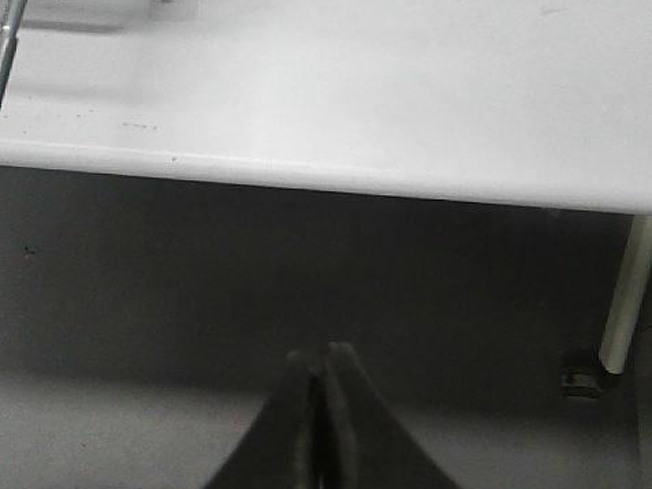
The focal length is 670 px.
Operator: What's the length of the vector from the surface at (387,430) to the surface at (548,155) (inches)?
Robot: 13 in
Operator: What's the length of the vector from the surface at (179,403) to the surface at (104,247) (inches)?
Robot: 12 in
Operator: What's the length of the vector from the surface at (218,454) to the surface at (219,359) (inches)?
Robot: 6 in
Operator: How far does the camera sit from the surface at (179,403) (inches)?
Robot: 42 in
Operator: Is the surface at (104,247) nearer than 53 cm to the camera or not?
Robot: no
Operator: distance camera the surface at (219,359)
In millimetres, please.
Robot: 1097 mm
